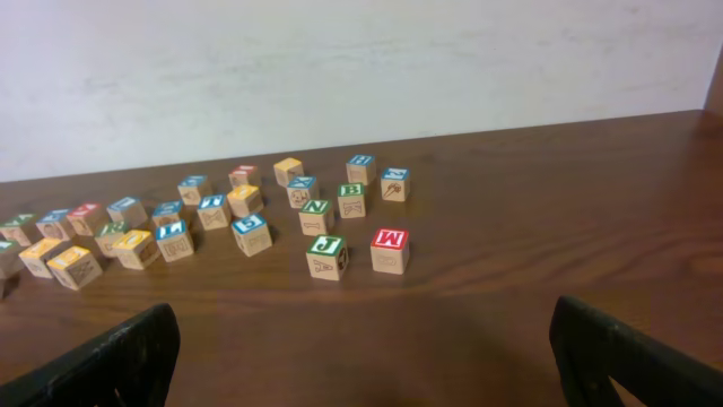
Q1. Tell me how far into the scene pixel (235, 75) sits, measured from the camera.
A1. 557 mm, roughly.

Q2. From this vantage point, how far off is pixel (555, 372)?
A2. Close to 245 mm.

Q3. Say the depth of pixel (419, 214).
A3. The depth is 422 mm.

Q4. Taking pixel (524, 225) as the closer one, how much farther is pixel (180, 36)?
A4. Just about 146 mm.

Q5. What's nearer the camera in this picture, pixel (167, 321) or pixel (166, 144)?
A5. Pixel (167, 321) is closer.

